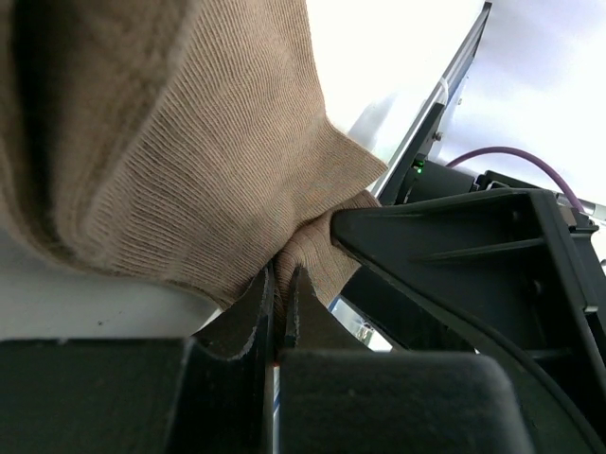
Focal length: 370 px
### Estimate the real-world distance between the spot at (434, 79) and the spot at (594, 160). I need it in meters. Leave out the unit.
0.390

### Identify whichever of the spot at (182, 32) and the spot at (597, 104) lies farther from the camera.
spot at (597, 104)

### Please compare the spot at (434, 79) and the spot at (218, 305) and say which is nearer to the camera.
spot at (218, 305)

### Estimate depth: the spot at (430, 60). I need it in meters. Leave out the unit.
0.296

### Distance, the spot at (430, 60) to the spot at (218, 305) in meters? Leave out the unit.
0.268

